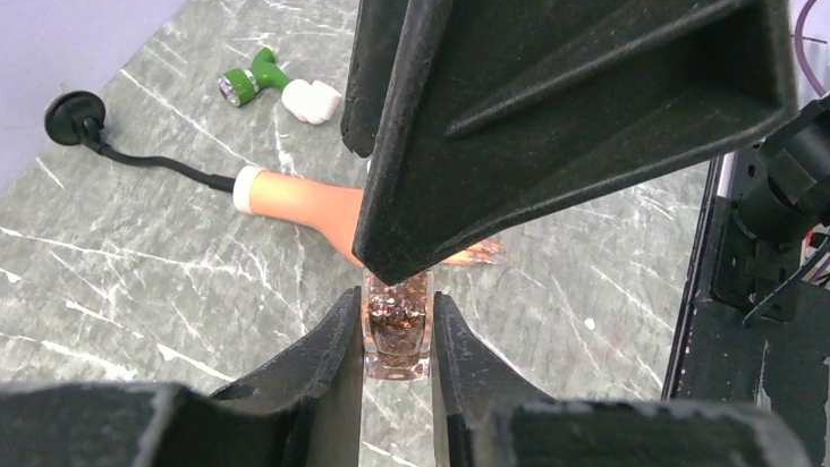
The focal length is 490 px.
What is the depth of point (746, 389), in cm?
41.1
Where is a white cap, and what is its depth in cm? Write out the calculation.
Location: (250, 171)
Endpoints: (239, 210), (253, 165)
Apparent size = √((253 - 239)² + (210 - 165)²) = 47 px
Real size ≈ 4.6 cm
Distance from the camera = focal length · real size / apparent size = 490 · 4.6 / 47 = 48.0 cm
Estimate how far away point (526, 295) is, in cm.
46.0
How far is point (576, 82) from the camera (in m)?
0.079
